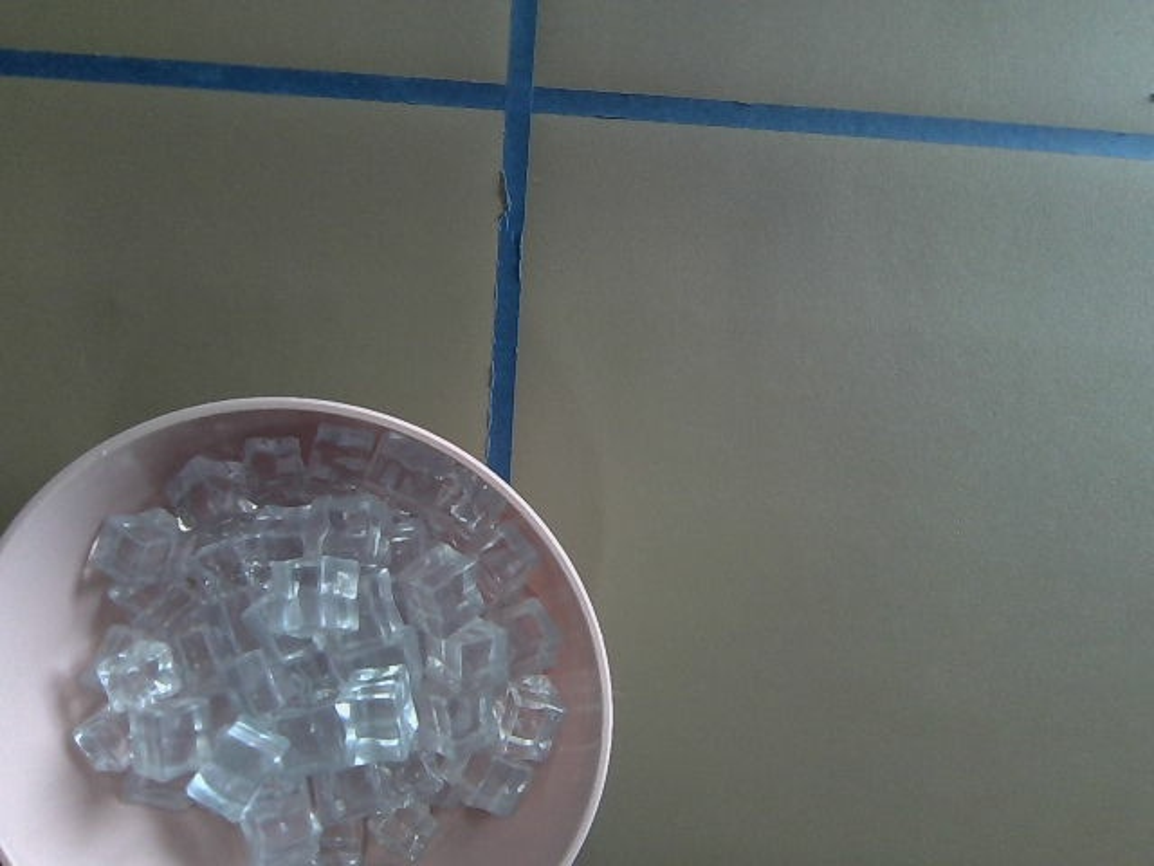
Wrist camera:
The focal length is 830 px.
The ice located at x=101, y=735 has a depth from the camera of 12 in.
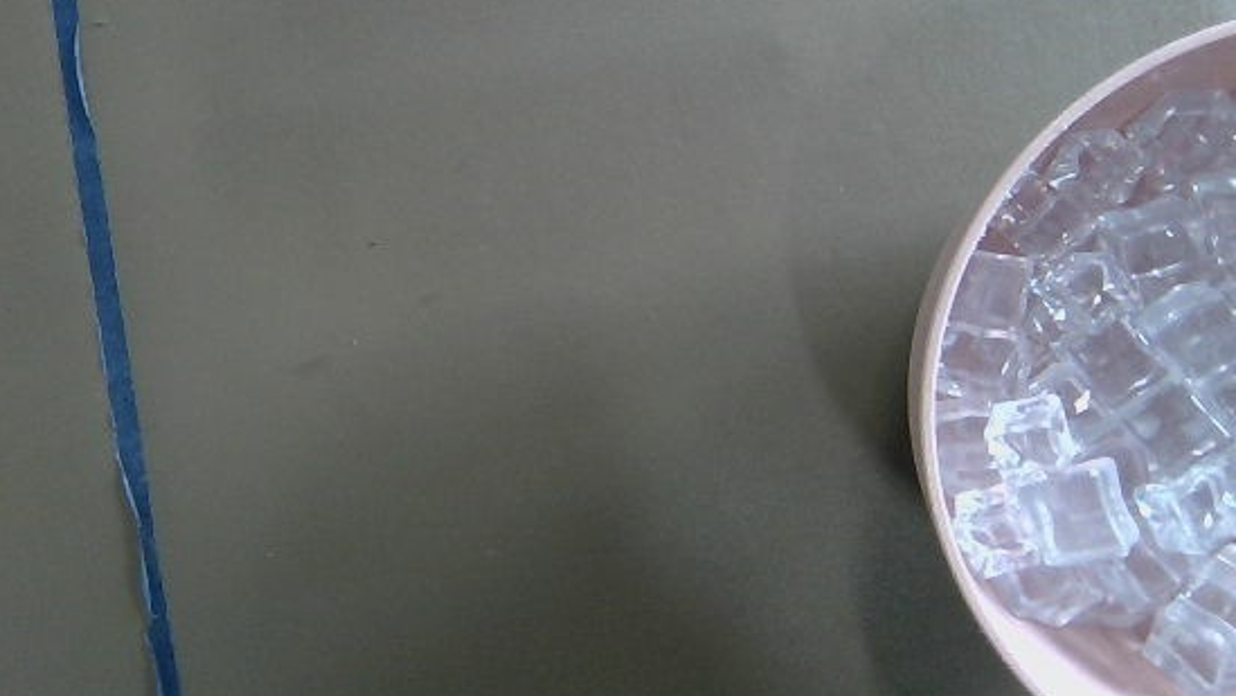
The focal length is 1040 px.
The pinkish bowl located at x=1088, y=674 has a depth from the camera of 12 in.
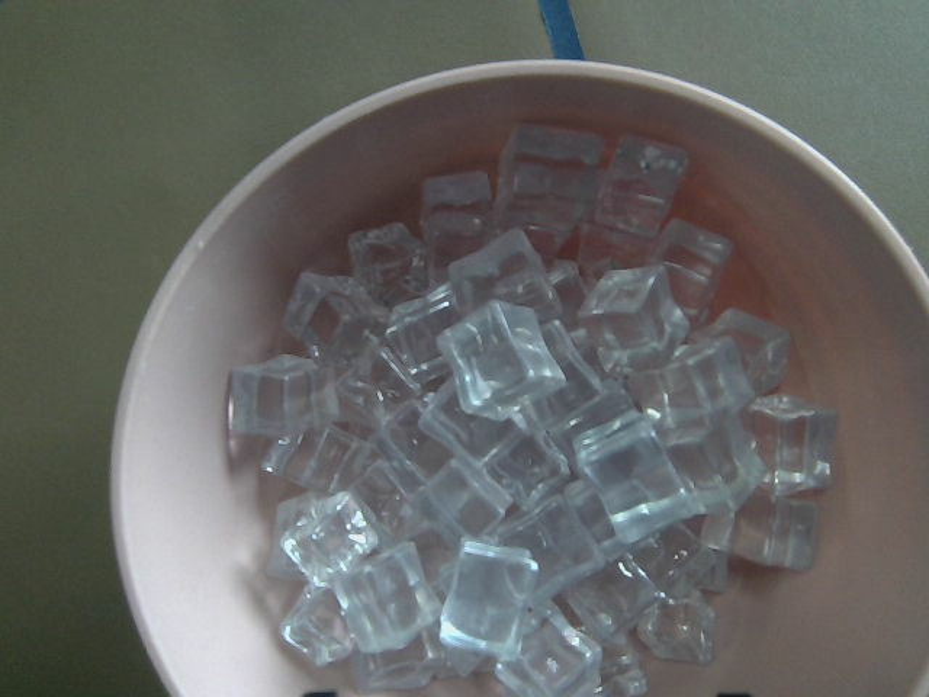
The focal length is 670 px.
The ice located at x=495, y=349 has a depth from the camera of 7 in.
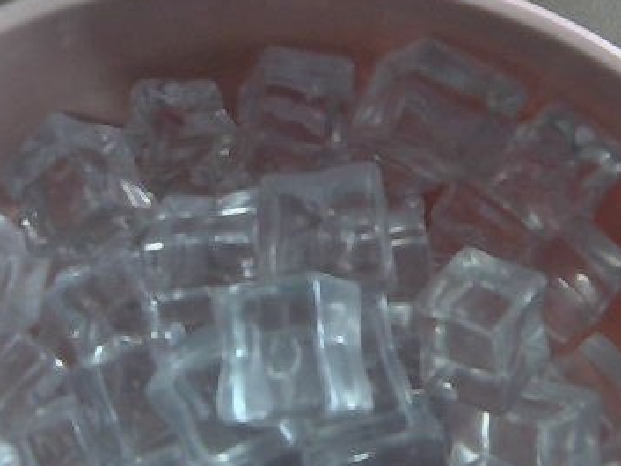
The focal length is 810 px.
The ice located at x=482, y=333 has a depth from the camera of 6 in.
